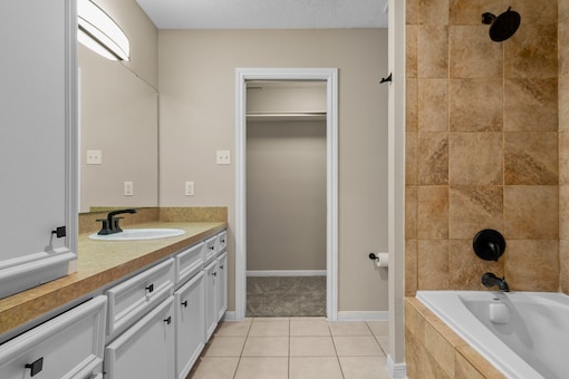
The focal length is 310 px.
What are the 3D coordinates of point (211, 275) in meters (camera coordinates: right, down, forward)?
(-0.49, 0.59, 2.06)

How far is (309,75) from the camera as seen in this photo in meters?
2.61

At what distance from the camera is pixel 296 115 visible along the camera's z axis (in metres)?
3.90

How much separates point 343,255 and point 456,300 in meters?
1.10

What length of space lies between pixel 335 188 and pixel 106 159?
1646 millimetres

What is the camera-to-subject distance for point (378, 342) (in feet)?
6.96

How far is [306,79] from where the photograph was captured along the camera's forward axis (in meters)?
2.64

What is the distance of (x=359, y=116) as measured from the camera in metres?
2.58

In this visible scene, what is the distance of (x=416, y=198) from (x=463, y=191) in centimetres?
25

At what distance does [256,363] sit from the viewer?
185 centimetres

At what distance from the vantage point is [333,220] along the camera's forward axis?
2.53m

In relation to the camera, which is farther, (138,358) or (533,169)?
(533,169)

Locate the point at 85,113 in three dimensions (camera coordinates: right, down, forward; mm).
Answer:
(-1081, -412, 1702)

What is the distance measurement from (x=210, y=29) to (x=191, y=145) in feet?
3.20

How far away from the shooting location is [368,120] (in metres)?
2.57

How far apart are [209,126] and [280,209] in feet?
5.98

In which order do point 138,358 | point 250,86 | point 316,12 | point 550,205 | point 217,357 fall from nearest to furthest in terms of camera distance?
point 138,358 → point 550,205 → point 217,357 → point 316,12 → point 250,86

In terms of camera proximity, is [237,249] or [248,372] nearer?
[248,372]

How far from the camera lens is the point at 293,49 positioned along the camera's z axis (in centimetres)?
263

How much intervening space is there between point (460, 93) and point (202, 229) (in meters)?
1.70

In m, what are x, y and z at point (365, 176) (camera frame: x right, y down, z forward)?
(0.67, -0.10, 2.56)

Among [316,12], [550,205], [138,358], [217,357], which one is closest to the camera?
[138,358]

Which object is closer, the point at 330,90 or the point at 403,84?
the point at 403,84
